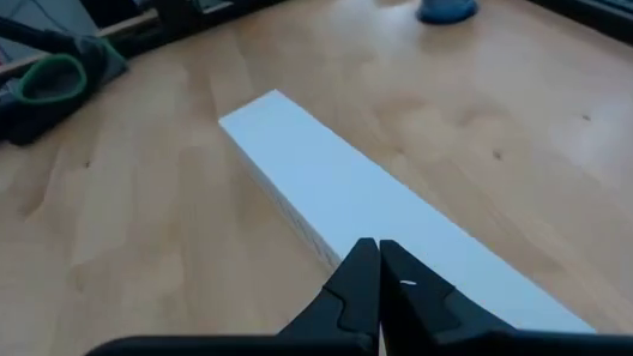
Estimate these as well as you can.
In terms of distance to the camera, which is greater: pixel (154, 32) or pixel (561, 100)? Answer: Pixel (154, 32).
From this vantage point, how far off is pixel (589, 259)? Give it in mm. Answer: 197 mm.
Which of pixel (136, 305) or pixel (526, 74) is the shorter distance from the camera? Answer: Pixel (136, 305).
